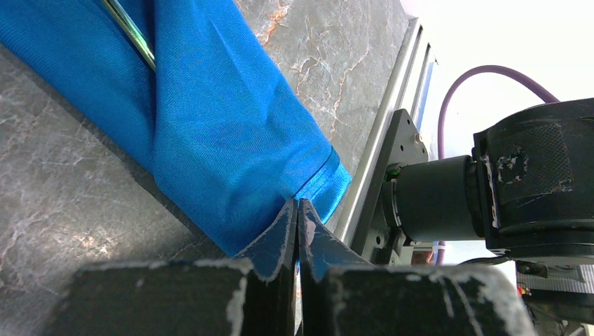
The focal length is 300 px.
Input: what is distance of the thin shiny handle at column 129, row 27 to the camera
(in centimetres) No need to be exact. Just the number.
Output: 10
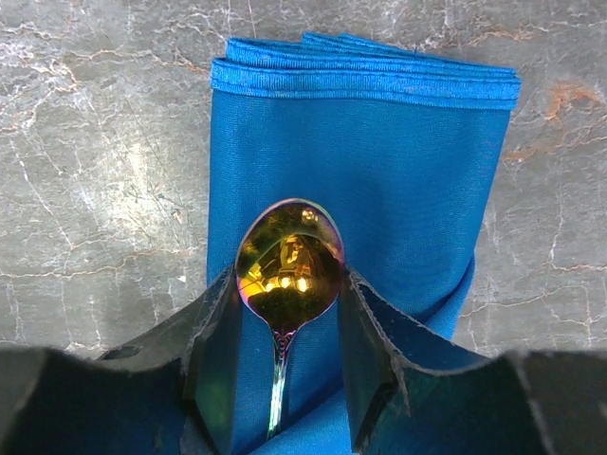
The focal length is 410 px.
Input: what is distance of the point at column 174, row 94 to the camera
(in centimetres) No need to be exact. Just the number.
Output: 14
